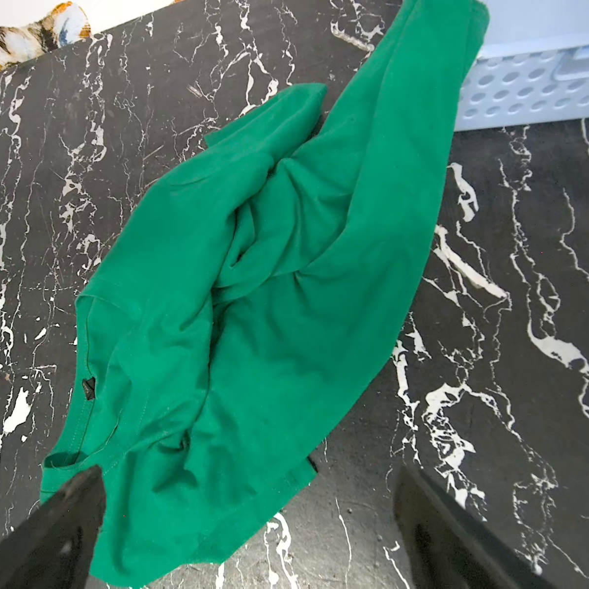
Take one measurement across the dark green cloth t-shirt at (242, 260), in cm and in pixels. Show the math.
Real size ≈ 25.5 cm
Endpoints: (143, 198), (389, 353)
Apparent size = √((389 - 143)² + (353 - 198)²) = 291 px
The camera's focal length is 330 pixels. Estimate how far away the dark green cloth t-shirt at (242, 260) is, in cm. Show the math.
Distance from the camera = focal length · real size / apparent size = 330 · 25.5 / 291 = 28.9 cm
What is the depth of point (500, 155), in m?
0.272
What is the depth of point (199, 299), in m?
0.259
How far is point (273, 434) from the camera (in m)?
0.256
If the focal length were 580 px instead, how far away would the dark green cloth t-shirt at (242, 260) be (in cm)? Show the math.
Distance from the camera = focal length · real size / apparent size = 580 · 25.5 / 291 = 50.8 cm
